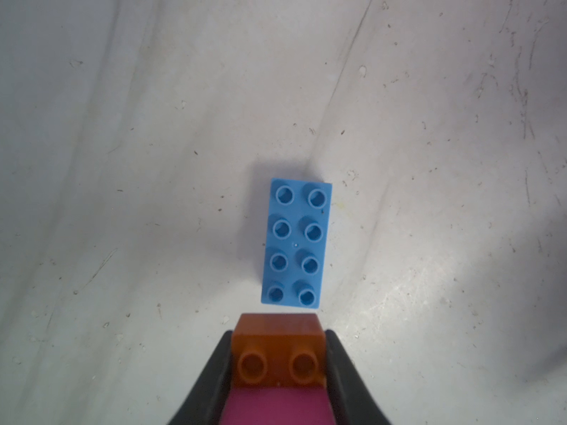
In this picture, how far from the camera is the pink brick at (278, 404), in centimetres?
=> I'd say 7.2 centimeters.
For this image, is the camera closer to the light-blue brick at (296, 242) or not, when compared with the orange-brown brick at (280, 353)?
=> no
What is the direct line distance between the pink brick at (278, 404) and the light-blue brick at (296, 242), in centimetres?
=> Best guess: 6.5 centimeters.
Distance, the spot at (420, 231) to the orange-brown brick at (280, 353), in centimetres?
=> About 11.1 centimeters apart.
I'd like to know which is nearer the camera: the spot at (381, 329) or the spot at (331, 407).
=> The spot at (331, 407) is nearer the lens.
Which of these two is further from the camera: the spot at (267, 406), the spot at (515, 405)?
=> The more distant is the spot at (515, 405).
What depth does the camera see the spot at (450, 165) at, in centimetres?
=> 13.9 centimeters from the camera.
Need depth of the spot at (420, 231) from the camera. Report lengths in centimetres.
=> I'd estimate 14.3 centimeters.
